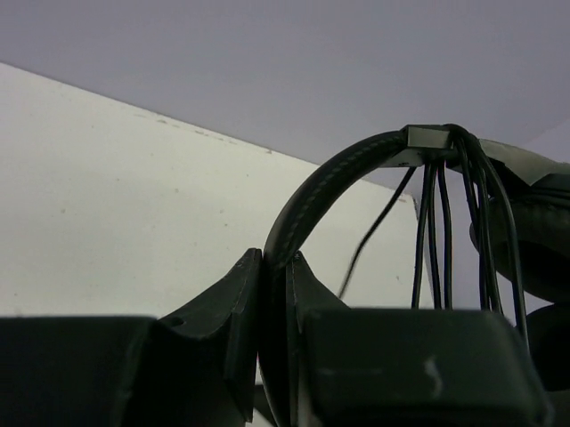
Prompt: Please give distance of the thin headband located at (330, 190) from the spot at (455, 210).
1: 88 cm 2: 172 cm 3: 652 cm 4: 335 cm
Response: 1

Prompt: closest to cam between the thin headband located at (330, 190) and the spot at (2, 120)?
1: the thin headband located at (330, 190) 2: the spot at (2, 120)
Response: 1

Prompt: Distance of the spot at (455, 210) from the lens?
1: 190 cm 2: 90 cm
Response: 2

Prompt: Need depth of the spot at (84, 351) from the camera.
1: 7 cm 2: 3 cm
Response: 2

Prompt: The spot at (317, 41) — depth?
1: 39 cm 2: 55 cm
Response: 2

Prompt: Give the depth of the spot at (232, 233) relative to the camera.
1: 121 cm 2: 225 cm 3: 65 cm
Response: 3

Prompt: Assess if the spot at (356, 257) is at a larger distance from the camera than the spot at (53, 283).
1: No 2: Yes
Response: 2

Prompt: I need the actual distance from the spot at (84, 351) to the spot at (317, 41), not the on-screen one.
1: 118 cm 2: 60 cm
Response: 2

